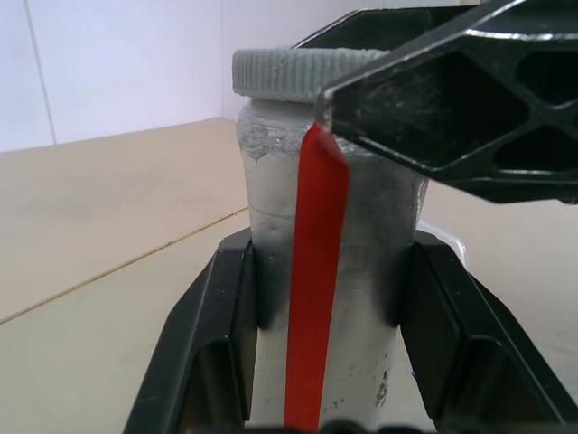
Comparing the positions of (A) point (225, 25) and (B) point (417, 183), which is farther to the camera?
(A) point (225, 25)

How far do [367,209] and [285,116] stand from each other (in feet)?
0.076

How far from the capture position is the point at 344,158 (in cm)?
6.3

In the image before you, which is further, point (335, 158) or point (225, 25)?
point (225, 25)

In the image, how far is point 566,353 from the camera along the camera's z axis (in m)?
0.200

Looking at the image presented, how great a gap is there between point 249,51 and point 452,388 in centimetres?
7.4

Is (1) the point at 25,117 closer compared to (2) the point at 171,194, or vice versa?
(2) the point at 171,194

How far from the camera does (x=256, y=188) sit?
74 millimetres

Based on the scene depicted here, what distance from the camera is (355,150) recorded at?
2.45 inches

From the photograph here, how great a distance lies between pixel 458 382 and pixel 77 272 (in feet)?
0.833

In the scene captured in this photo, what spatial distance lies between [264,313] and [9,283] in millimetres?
228

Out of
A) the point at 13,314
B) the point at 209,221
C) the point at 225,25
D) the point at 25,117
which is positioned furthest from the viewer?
the point at 225,25

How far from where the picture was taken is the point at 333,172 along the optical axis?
64mm

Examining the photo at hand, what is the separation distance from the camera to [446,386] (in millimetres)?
64

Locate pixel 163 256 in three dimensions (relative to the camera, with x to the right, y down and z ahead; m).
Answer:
(-0.096, 0.029, 0.274)

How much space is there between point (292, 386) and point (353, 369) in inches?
0.59

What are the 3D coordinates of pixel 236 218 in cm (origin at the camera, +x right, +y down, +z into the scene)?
(-5.0, -0.1, 34.8)

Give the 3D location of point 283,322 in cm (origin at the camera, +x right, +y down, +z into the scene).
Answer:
(-0.1, 2.4, 8.1)

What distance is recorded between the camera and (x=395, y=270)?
76mm

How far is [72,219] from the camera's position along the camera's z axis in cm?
32.0

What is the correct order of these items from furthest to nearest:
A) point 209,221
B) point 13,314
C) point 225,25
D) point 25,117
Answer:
point 225,25 > point 25,117 > point 209,221 > point 13,314

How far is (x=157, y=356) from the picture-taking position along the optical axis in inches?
2.39
